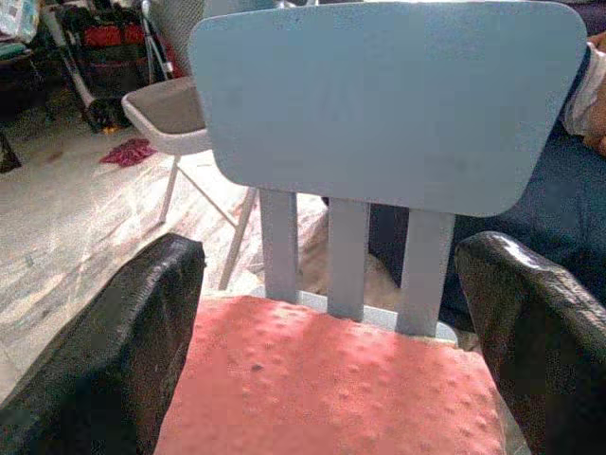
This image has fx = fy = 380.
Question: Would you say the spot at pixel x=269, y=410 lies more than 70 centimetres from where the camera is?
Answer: No

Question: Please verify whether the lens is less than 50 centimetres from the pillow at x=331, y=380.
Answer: Yes

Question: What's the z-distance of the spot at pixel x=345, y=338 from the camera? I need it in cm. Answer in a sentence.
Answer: The image puts the spot at pixel x=345, y=338 at a depth of 38.0 centimetres.

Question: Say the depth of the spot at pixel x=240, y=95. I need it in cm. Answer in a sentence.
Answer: Seen from the camera, the spot at pixel x=240, y=95 lies at a depth of 40.2 centimetres.

